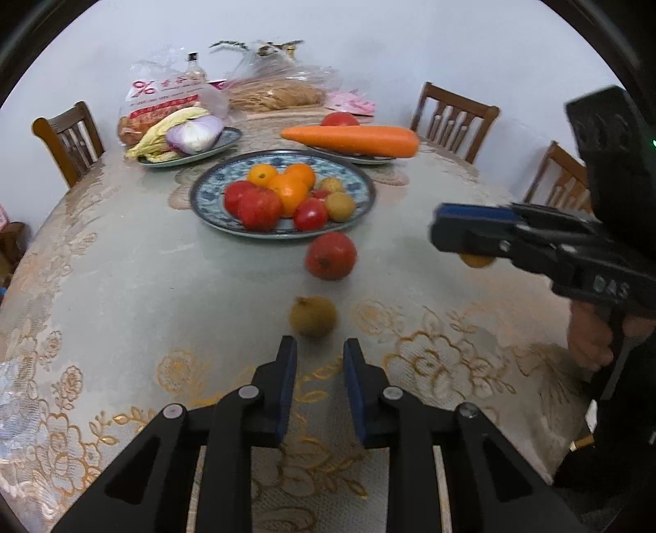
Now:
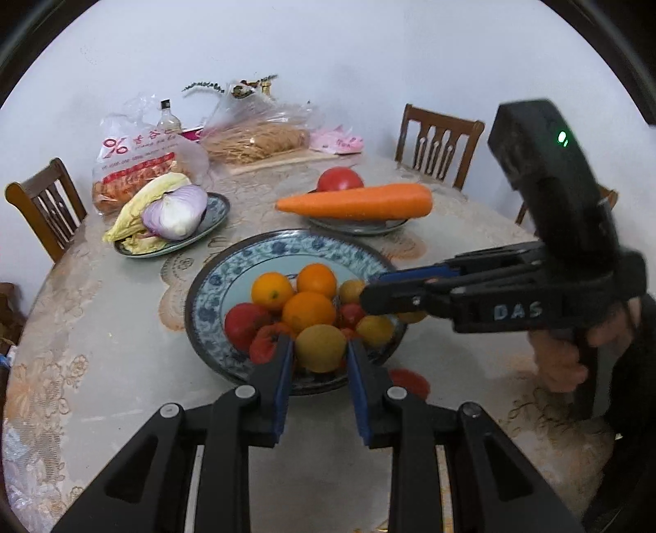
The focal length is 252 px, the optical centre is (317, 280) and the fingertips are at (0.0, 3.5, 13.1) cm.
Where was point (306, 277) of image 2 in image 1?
[291, 170]
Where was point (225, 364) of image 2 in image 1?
[215, 221]
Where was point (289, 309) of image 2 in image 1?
[273, 183]
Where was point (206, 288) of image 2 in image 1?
[211, 180]
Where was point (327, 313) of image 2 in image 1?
[305, 193]
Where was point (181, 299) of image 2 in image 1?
[189, 188]
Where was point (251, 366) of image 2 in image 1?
[238, 223]
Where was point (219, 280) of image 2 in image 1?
[222, 177]
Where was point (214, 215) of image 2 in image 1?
[227, 141]
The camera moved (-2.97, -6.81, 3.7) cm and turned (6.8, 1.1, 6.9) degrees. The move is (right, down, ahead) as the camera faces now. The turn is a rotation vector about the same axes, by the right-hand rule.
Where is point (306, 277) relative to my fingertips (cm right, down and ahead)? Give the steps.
In image 1: (291, 170)
Lens distortion: too large to triangulate
Depth by eye ≈ 18.0 cm
Right of the camera = (x − centre x) × depth ÷ focal length = (306 − 317) × 18.0 ÷ 252 = -0.8 cm
Down from the camera = (y − centre y) × depth ÷ focal length = (277 − 280) × 18.0 ÷ 252 = -0.2 cm
Offset = (right, down, depth) − fingertips = (-0.8, -0.2, 18.0) − (0.0, 3.5, 13.1) = (-0.8, -3.7, 4.9) cm
Would closing now pinch that exact spot? no
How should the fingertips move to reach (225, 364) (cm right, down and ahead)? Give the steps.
In image 1: (215, 221)
Lens distortion: too large to triangulate
Depth by eye ≈ 14.6 cm
Right of the camera ≈ -5.8 cm
Down from the camera ≈ 5.3 cm
Offset = (right, down, depth) − fingertips = (-5.8, 5.3, 14.6) − (0.0, 3.5, 13.1) = (-5.8, 1.8, 1.5) cm
Would closing now pinch that exact spot? no
